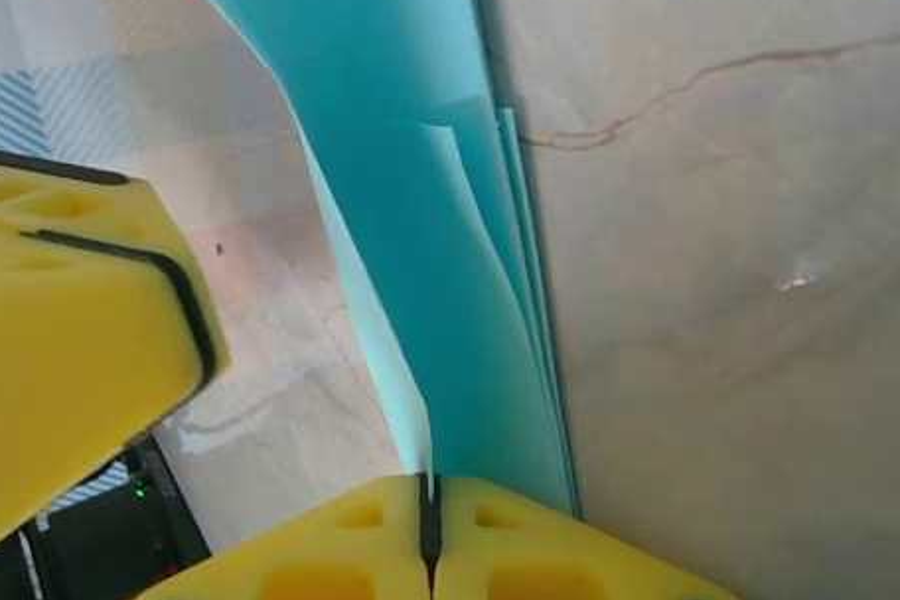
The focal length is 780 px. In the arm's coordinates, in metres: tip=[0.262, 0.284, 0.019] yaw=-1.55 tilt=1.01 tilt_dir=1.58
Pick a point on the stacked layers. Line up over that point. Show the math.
Stacked layers: at (372, 48)
Where the gripper would land: (505, 484)
Offset right in the image ≈ -0.016 m
Offset up in the image ≈ 0.053 m
Image right, in the arm's axes = (cos(yaw), sin(yaw)) = (cos(-1.55), sin(-1.55)) = (0.021, -1.000)
Image up, in the arm's axes = (-sin(yaw), cos(yaw)) = (1.000, 0.021)
Move = offset right · image right + offset up · image up = -0.016 · (0.021, -1.000) + 0.053 · (1.000, 0.021) = (0.053, 0.017) m
Goal = tip + move = (0.262, 0.284) + (0.053, 0.017) = (0.315, 0.301) m
Distance to move = √(0.053² + 0.017²) = 0.056 m
Lined up before moving (within 0.02 m)? 0.056 ≥ 0.02, so no
